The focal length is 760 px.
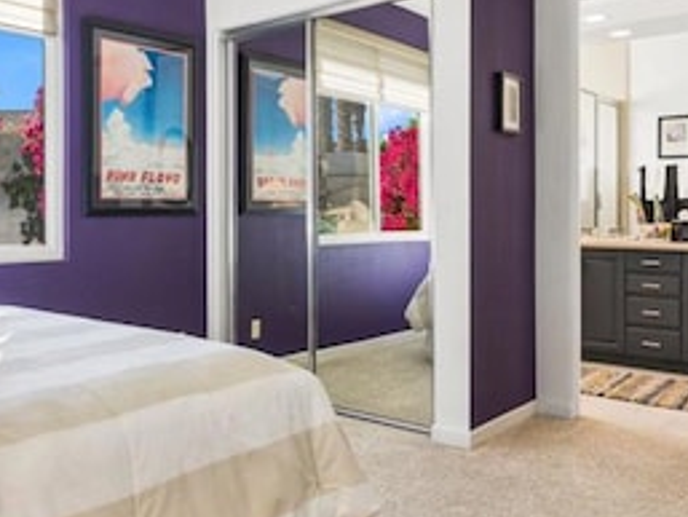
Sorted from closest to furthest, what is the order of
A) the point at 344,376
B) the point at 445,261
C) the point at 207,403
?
the point at 207,403 → the point at 445,261 → the point at 344,376

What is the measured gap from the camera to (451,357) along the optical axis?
11.4 feet

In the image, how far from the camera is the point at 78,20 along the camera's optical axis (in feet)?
12.2

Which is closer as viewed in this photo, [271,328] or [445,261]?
[445,261]

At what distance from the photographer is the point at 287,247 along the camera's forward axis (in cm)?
458

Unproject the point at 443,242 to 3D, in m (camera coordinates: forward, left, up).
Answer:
(3.49, -0.44, 0.08)

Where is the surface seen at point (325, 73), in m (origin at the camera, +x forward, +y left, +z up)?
(4.06, 0.11, 1.00)

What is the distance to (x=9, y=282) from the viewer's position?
3.49 metres

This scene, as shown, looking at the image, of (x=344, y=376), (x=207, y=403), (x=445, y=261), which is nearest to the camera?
(x=207, y=403)

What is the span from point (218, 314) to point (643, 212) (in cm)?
330

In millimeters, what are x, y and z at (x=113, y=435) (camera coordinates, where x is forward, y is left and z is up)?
(1434, 438, -329)

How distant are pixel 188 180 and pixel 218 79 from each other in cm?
62

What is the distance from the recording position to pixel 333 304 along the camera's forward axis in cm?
431

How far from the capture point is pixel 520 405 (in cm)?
385

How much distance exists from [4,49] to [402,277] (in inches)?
92.7

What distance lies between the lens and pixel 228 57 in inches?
172

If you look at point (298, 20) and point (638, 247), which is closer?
point (298, 20)

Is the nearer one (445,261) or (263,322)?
(445,261)

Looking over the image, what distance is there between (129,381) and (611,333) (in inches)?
165

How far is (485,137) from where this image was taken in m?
3.49

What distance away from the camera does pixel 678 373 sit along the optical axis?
16.3 ft

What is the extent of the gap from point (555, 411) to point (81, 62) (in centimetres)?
296

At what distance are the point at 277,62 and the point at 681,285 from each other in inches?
111
